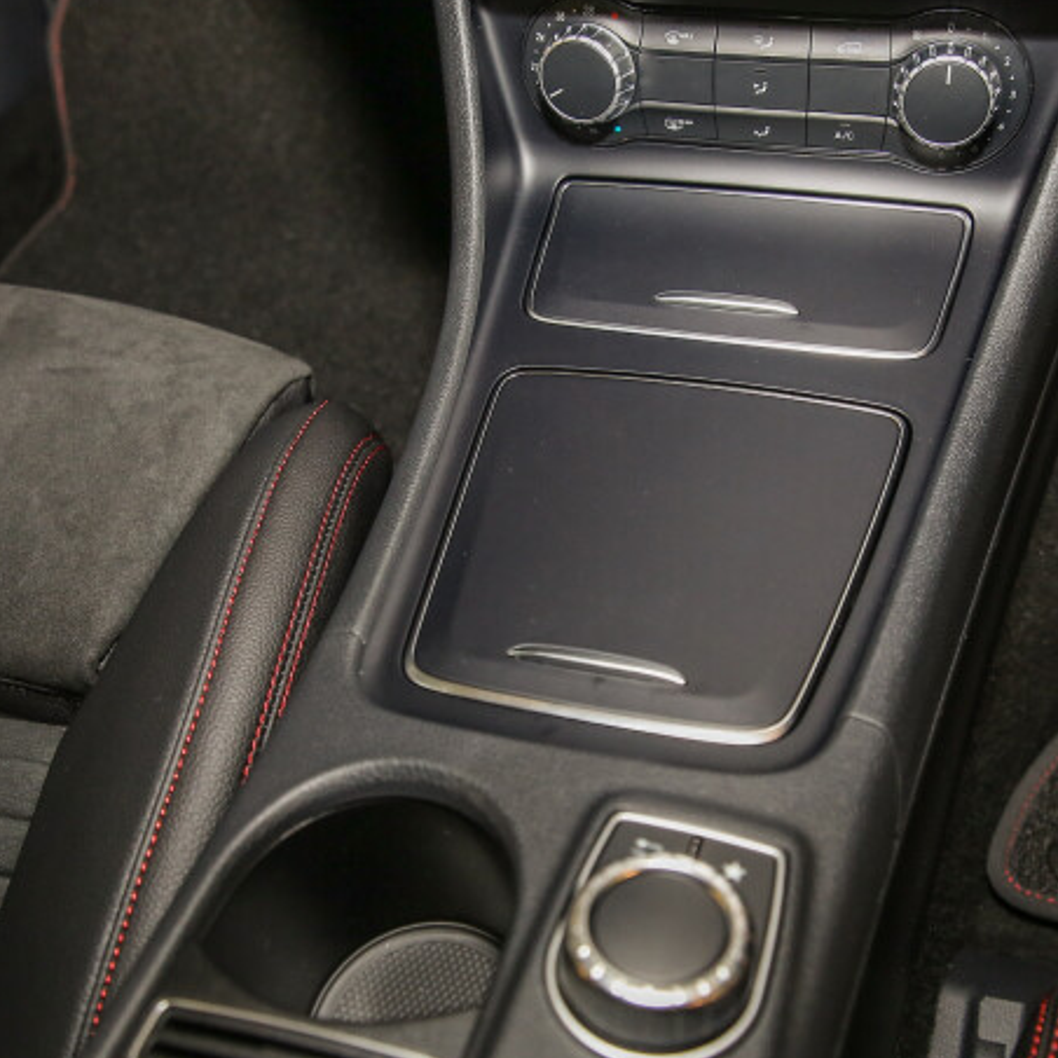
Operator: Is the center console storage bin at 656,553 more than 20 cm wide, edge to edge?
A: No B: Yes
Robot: A
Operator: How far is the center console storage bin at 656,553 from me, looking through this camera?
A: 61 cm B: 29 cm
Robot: A
